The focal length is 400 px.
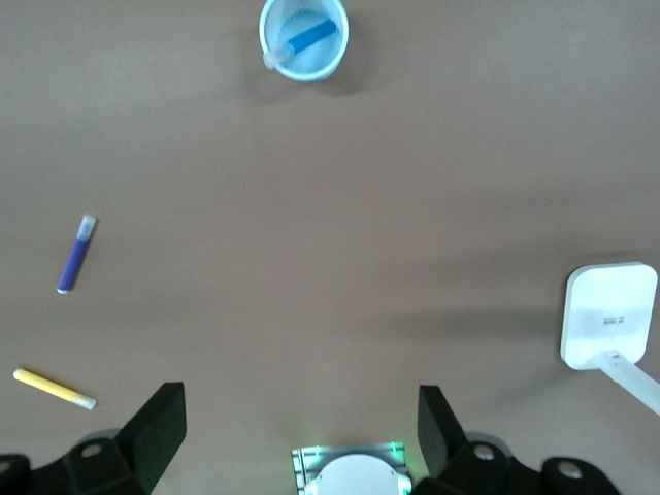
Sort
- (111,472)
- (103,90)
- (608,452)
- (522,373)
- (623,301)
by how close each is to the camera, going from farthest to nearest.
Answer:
(608,452), (522,373), (623,301), (103,90), (111,472)

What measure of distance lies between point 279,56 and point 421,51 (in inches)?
7.02

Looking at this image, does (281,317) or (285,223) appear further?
(281,317)

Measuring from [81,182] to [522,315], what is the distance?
669 millimetres

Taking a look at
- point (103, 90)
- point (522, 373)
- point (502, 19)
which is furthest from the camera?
point (522, 373)

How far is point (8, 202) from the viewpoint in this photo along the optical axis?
56.2cm

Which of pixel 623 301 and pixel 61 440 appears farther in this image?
pixel 61 440

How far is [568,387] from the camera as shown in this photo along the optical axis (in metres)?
0.645

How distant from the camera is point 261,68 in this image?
1.648ft

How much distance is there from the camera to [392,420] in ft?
2.202

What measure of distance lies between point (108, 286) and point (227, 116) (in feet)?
1.039

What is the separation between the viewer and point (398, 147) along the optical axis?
1.740ft

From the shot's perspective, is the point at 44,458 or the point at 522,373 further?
the point at 44,458

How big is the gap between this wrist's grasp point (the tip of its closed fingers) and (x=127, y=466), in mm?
73

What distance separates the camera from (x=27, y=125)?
528mm

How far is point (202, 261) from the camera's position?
1.923 ft

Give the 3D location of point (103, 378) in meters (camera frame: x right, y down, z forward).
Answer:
(-0.379, 0.215, 0.654)

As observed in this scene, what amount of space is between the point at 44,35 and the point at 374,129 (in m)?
0.429

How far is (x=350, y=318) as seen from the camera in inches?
24.07

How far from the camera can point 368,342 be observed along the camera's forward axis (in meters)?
0.625

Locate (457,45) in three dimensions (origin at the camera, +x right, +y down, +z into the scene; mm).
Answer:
(154, -251, 490)

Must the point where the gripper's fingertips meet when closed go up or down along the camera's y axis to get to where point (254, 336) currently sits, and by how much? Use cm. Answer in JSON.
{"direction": "down", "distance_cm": 7.7}

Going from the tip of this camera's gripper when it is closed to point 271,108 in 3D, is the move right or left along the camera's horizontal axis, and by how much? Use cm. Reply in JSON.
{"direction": "left", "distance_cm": 6.8}

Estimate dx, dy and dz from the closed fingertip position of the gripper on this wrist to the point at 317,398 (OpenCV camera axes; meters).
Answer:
(-0.015, 0.188, 0.496)

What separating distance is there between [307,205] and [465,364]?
0.356 meters

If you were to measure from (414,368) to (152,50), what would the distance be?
0.586 m

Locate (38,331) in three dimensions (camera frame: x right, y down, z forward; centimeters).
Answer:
(-46.7, 13.1, 62.8)
